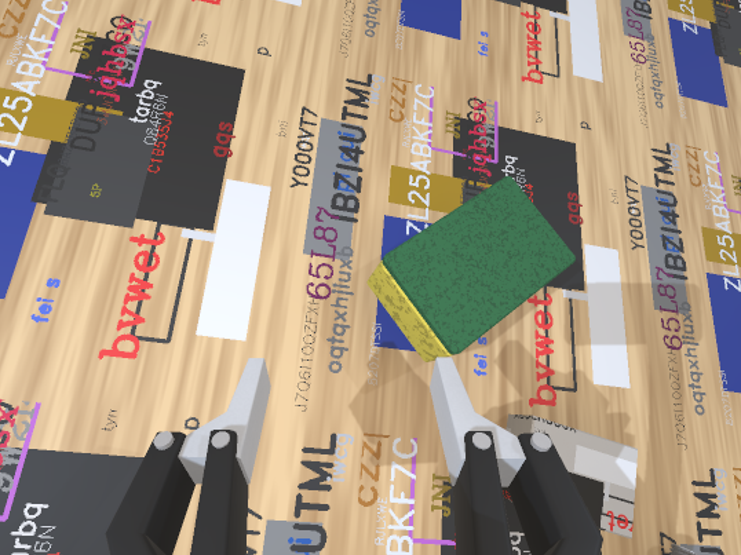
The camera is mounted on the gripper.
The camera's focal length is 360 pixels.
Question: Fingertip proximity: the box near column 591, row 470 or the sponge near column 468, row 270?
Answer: the sponge

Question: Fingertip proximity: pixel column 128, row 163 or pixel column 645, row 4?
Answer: pixel column 128, row 163

